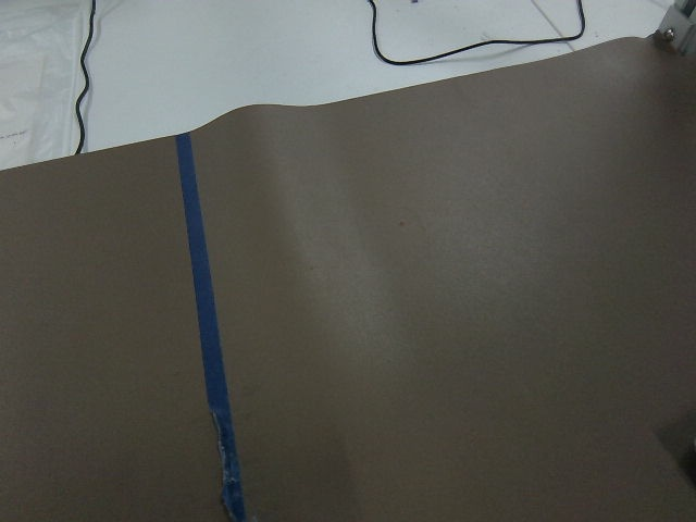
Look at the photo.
the spot at pixel (530, 276) observed depth - 284 mm.
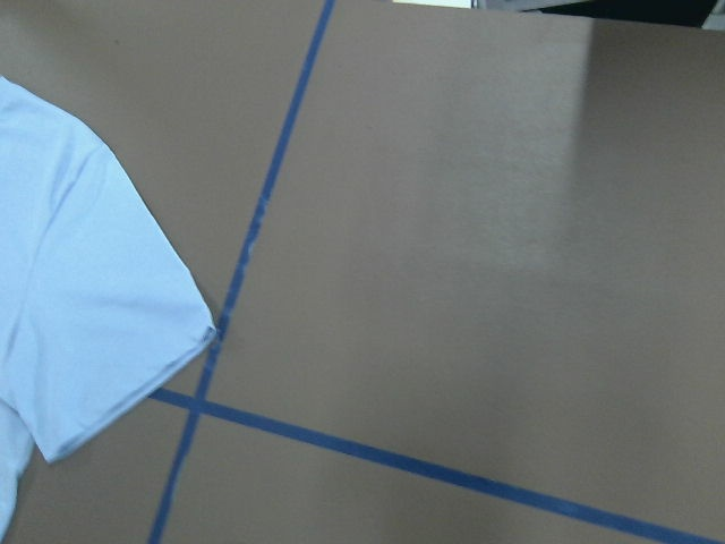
the spot at pixel (220, 143) observed depth - 488 mm.
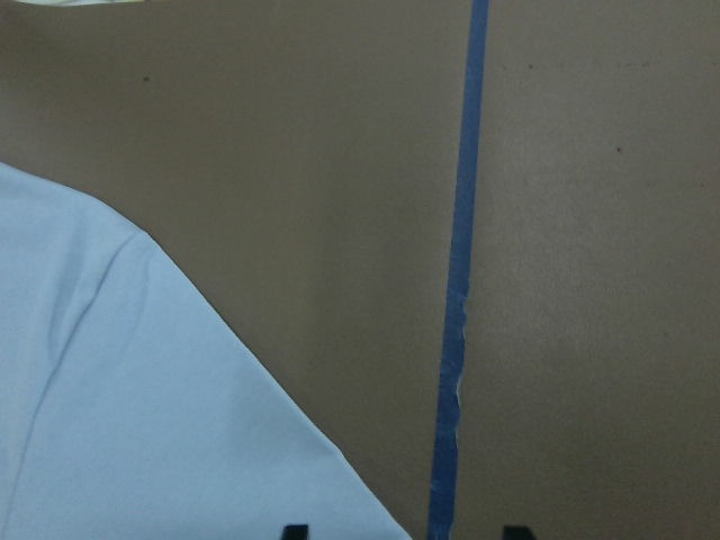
the spot at pixel (480, 69) observed depth - 306 mm.
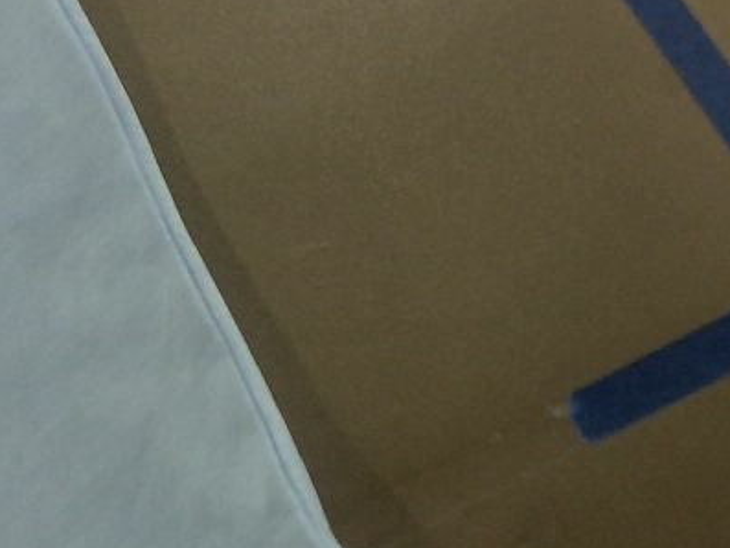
the spot at pixel (699, 381) observed depth - 165 mm.
